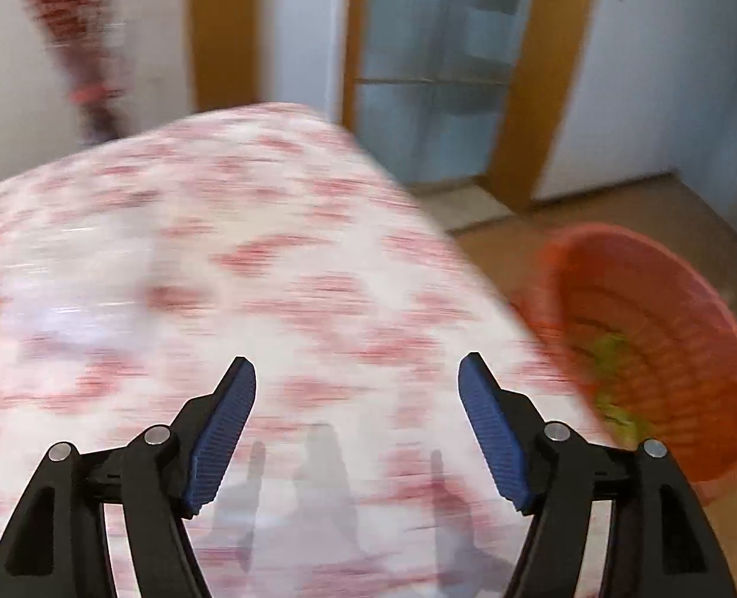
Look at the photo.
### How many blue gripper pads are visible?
Two pads

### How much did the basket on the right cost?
The photo can't show what the basket cost, so I can't tell.

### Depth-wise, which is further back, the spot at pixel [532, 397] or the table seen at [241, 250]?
the table seen at [241, 250]

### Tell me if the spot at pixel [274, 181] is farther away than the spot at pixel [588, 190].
no

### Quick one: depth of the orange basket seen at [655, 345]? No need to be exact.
34 cm

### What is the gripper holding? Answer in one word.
Nothing

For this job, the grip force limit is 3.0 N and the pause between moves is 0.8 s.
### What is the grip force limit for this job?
The grip force limit is 3.0 N.

